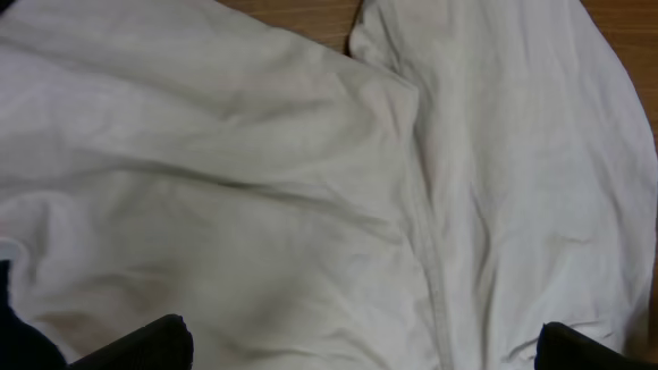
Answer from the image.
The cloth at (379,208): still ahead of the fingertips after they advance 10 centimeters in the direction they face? yes
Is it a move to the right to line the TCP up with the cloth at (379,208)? yes
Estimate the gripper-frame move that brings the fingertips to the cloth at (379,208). right by 1.3 centimeters, down by 7.2 centimeters, forward by 21.7 centimeters
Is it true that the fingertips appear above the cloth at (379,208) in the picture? no
